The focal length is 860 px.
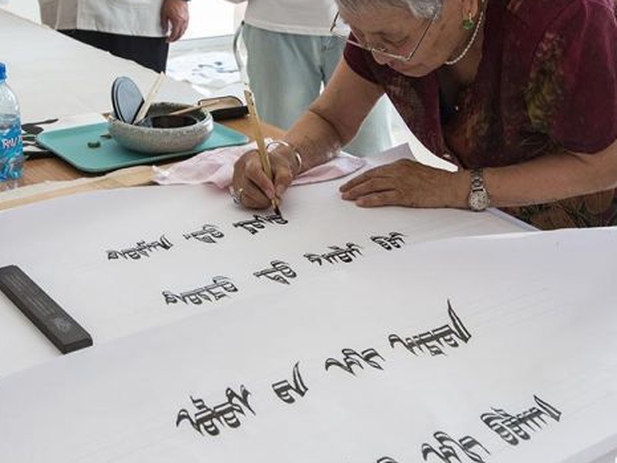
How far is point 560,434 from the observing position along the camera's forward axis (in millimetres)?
686

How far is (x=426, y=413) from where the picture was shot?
0.70 meters

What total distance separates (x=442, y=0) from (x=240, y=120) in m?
0.60

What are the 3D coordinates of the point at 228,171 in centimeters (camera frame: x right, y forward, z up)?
(-11, 122, 9)

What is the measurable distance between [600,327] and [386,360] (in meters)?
0.22

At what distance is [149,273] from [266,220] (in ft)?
0.69

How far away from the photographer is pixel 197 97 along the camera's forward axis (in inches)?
65.7

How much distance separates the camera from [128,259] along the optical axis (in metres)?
0.98

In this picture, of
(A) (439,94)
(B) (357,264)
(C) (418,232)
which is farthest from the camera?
(A) (439,94)

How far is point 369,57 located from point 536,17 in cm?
34

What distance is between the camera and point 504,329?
820 millimetres

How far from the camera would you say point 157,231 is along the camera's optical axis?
106cm

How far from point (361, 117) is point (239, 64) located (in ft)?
3.51

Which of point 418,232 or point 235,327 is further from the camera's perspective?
point 418,232

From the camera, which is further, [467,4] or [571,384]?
[467,4]

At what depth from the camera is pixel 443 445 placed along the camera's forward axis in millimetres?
670

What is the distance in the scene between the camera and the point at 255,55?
2.24 metres

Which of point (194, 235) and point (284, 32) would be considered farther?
point (284, 32)

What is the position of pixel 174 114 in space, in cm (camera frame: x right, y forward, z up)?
(-22, 141, 19)

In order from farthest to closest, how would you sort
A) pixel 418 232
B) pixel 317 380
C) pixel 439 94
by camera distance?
pixel 439 94 > pixel 418 232 > pixel 317 380

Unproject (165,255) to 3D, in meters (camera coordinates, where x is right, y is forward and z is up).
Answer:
(-0.17, 1.00, -0.03)

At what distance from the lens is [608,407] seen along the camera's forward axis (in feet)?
2.36

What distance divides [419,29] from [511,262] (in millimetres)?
345
